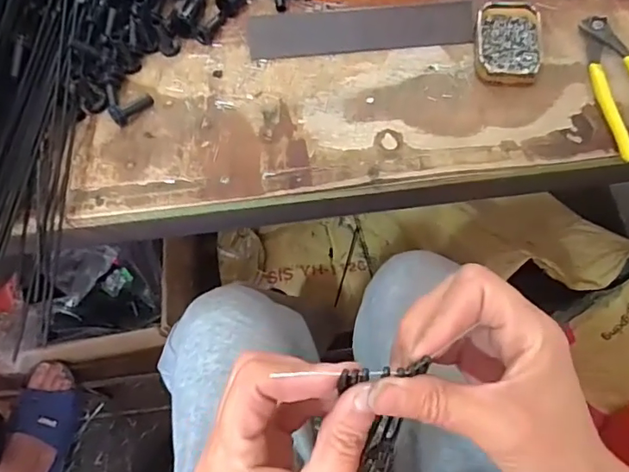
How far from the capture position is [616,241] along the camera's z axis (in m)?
0.88

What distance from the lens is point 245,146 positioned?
18.42 inches

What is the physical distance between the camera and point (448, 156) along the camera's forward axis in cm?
43.8

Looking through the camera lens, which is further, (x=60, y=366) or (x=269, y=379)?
(x=60, y=366)

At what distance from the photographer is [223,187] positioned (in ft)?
1.49

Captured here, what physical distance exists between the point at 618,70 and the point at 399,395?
1.329ft

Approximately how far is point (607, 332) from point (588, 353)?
0.05 metres

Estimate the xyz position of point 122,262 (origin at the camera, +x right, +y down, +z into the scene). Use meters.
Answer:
(-0.358, 0.051, 1.026)

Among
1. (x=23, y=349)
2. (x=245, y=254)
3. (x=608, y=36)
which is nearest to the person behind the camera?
(x=608, y=36)

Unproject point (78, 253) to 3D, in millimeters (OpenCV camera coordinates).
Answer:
(-447, 34, 1048)

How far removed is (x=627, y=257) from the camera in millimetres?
882

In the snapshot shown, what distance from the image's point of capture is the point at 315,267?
1174mm

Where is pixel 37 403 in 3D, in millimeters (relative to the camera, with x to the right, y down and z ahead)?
(-462, 283, 929)

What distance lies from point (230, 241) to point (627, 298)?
0.82 meters

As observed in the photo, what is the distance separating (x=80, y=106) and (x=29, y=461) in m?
0.64

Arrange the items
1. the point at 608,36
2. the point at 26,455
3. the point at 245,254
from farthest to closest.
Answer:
the point at 245,254, the point at 26,455, the point at 608,36

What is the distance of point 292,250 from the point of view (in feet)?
3.91

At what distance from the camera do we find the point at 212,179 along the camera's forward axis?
45.8 cm

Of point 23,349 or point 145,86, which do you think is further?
point 23,349

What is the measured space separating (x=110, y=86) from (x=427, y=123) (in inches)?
11.61

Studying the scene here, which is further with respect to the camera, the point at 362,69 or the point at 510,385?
the point at 362,69

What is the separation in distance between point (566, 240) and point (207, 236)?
2.553ft

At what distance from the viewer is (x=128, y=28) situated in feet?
1.69
